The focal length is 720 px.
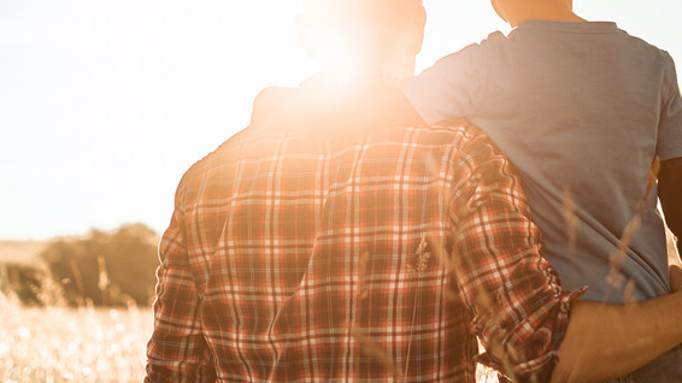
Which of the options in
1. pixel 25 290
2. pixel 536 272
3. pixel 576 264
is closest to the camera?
pixel 536 272

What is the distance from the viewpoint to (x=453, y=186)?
149cm

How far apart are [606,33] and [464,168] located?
0.65m

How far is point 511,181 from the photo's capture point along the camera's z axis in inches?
59.9

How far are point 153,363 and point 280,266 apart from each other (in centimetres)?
46

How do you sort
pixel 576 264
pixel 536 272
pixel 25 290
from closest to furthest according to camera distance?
pixel 536 272 < pixel 576 264 < pixel 25 290

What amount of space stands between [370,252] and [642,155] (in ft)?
2.61

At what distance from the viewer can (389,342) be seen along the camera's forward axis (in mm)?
1468

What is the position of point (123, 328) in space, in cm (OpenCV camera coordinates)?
(-176, 113, 637)

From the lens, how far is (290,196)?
155 cm

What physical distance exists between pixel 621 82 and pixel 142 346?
15.8ft

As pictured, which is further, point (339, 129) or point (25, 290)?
point (25, 290)

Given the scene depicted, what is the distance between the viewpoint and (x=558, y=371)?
146 cm

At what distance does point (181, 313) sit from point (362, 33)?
30.7 inches

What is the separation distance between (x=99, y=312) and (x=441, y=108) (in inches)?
458

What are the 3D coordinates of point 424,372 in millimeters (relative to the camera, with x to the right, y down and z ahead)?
(174, 371, 1478)

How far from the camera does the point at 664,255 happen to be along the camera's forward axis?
1.83 meters

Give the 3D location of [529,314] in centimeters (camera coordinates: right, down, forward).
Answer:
(38, 25, 141)

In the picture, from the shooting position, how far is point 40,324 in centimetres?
808

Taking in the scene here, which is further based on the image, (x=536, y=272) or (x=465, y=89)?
(x=465, y=89)

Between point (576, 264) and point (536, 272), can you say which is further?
point (576, 264)

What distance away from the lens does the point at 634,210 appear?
1756 millimetres

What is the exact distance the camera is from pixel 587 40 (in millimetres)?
1782
